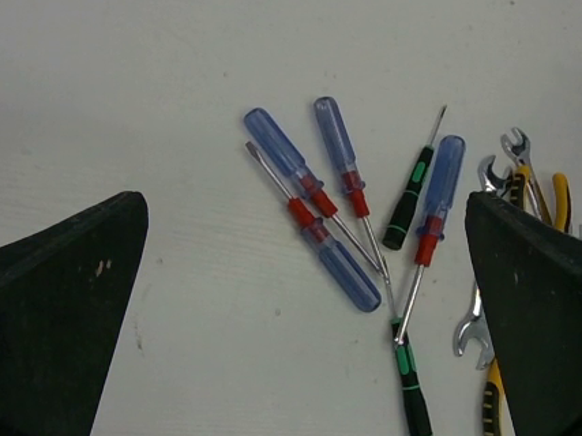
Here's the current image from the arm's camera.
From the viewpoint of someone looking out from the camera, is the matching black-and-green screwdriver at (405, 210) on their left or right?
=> right
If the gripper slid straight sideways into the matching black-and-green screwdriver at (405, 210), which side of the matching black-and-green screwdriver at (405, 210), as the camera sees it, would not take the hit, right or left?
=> right
